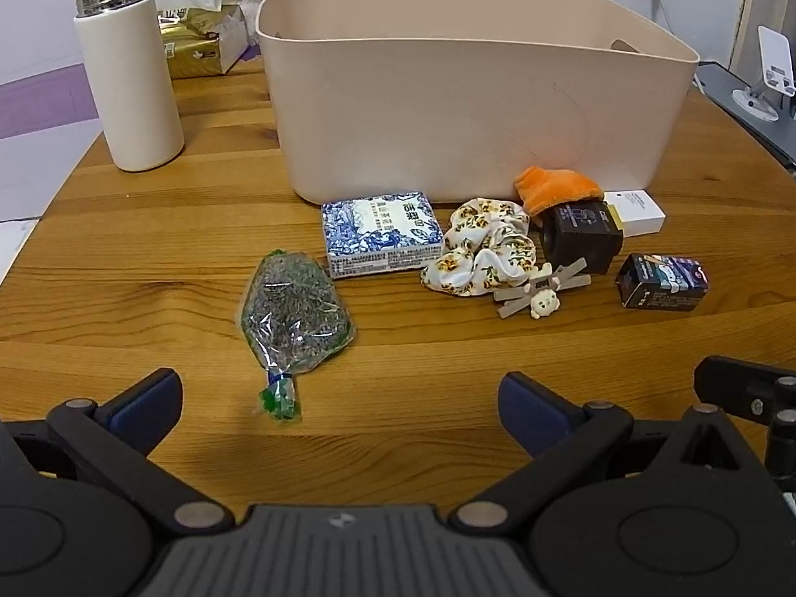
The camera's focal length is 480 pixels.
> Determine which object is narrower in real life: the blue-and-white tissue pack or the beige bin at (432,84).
the blue-and-white tissue pack
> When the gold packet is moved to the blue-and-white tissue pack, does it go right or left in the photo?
right
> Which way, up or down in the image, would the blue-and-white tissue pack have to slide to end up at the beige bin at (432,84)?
up
